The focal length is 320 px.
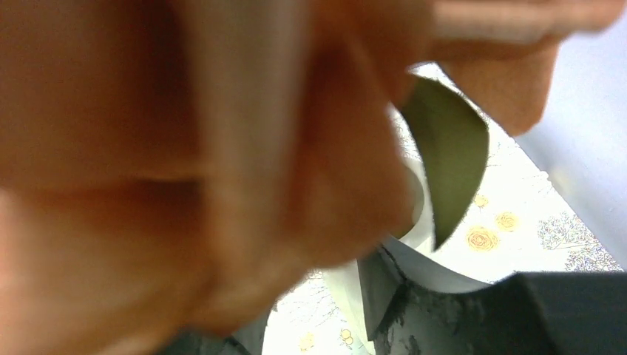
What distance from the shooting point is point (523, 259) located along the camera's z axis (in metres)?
0.350

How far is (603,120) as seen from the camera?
33.4cm

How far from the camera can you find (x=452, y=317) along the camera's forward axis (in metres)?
0.048

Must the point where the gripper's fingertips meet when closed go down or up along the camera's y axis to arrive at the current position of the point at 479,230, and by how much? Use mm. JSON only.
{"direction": "down", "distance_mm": 41}

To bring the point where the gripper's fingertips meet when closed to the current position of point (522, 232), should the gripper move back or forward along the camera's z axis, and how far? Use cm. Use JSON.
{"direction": "forward", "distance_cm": 21.9}

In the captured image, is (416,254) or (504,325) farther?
(416,254)

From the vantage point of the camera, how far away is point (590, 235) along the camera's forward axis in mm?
348

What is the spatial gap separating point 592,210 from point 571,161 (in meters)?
0.065

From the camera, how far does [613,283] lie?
33mm

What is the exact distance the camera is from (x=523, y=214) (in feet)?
1.249

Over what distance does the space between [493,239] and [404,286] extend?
360mm

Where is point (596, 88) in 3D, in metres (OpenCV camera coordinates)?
(0.294, -0.098, 0.332)

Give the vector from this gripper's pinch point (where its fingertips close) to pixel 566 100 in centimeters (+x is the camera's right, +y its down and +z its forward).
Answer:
(30.0, -11.4, 22.8)

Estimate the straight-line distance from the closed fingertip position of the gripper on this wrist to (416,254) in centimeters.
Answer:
6.2

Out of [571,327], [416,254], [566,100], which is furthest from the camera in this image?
[566,100]

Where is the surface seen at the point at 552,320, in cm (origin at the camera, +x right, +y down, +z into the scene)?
(2.3, 1.3, 3.1)

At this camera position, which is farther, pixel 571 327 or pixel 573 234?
pixel 573 234

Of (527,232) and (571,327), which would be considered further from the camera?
(527,232)

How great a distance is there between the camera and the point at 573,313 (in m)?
0.031

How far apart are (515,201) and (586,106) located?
128mm

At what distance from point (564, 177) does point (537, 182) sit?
31 millimetres

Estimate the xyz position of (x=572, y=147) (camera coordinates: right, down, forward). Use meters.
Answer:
(0.312, -0.041, 0.385)

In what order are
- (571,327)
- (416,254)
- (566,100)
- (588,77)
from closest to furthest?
(571,327), (416,254), (588,77), (566,100)

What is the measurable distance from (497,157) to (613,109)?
13.4 cm

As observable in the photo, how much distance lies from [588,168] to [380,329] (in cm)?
41.2

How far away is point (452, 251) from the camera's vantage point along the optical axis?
0.375m

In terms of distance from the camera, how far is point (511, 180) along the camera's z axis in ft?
1.354
